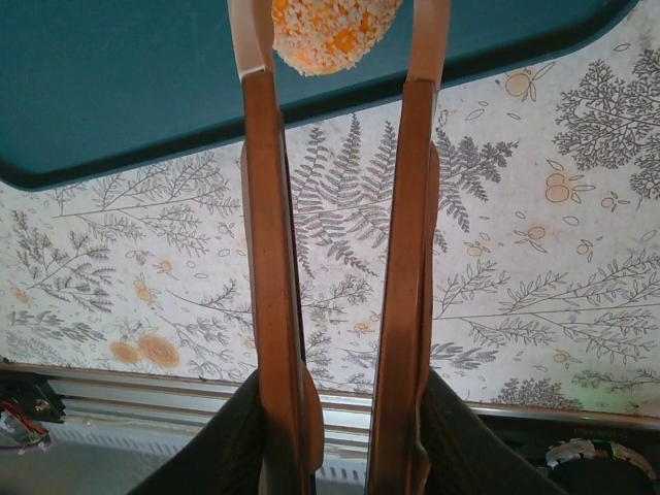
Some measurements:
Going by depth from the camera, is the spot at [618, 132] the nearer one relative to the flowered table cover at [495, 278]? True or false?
true

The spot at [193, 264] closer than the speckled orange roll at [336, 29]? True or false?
false

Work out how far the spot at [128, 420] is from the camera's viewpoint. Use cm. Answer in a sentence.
Seen from the camera, the spot at [128, 420] lies at a depth of 42.2 cm.

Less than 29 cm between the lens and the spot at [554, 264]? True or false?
true

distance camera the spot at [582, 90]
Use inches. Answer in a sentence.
The camera is separated from the spot at [582, 90] by 7.0 in.

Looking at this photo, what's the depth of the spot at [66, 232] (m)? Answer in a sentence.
The spot at [66, 232] lies at roughly 0.302 m from the camera.

